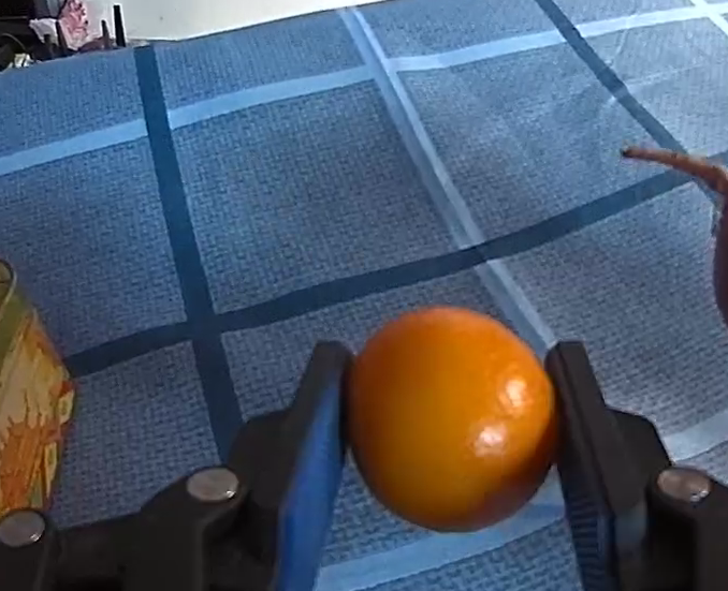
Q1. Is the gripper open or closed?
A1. Closed around an orange

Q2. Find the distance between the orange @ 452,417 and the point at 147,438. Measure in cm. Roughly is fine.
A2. 14 centimeters.

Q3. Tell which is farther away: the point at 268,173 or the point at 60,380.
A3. The point at 268,173.

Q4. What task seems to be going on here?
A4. The gripper seems to be picking up or moving an orange.

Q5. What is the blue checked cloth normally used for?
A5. Covering a table

